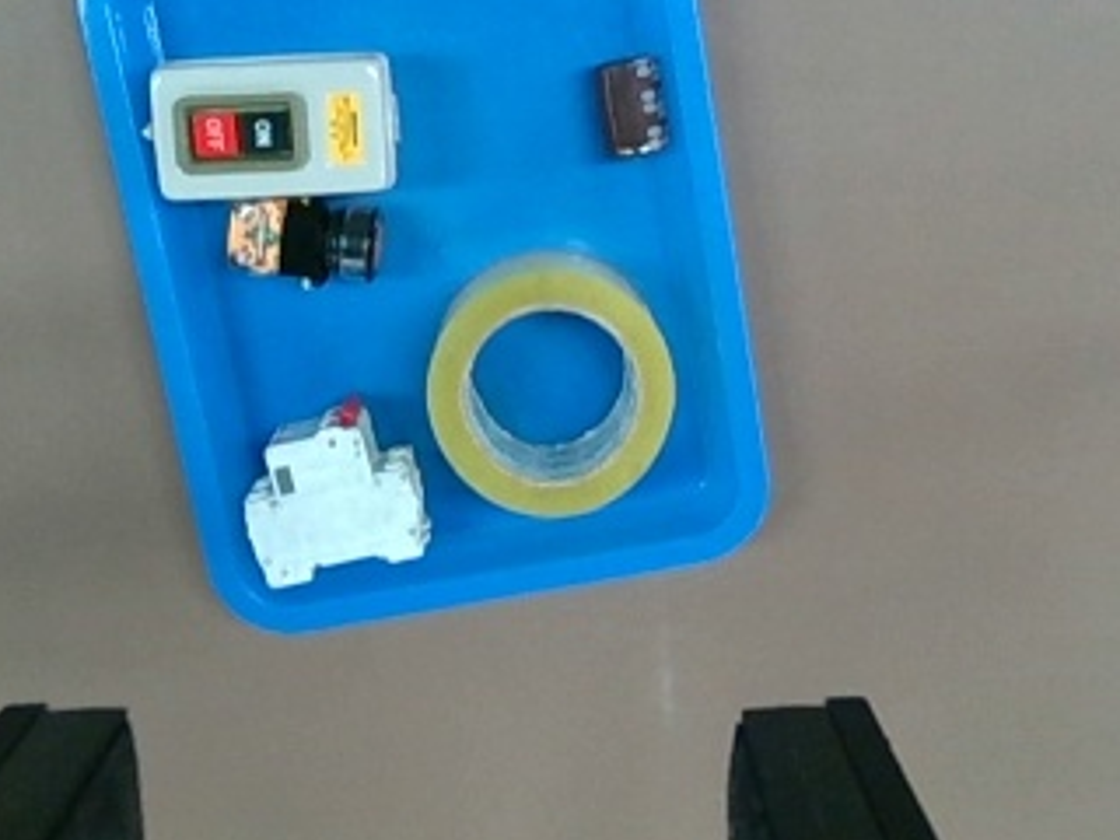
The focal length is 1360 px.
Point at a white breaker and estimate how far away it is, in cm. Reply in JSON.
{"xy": [341, 505], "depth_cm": 62.1}
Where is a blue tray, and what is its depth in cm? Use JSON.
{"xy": [687, 110], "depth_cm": 59.9}
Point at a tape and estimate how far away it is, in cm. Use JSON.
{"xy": [554, 386], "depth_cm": 65.3}
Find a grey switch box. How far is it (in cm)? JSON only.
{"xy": [271, 127], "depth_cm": 57.1}
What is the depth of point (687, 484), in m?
0.66
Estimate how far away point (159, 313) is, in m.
0.61
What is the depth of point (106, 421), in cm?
65.1
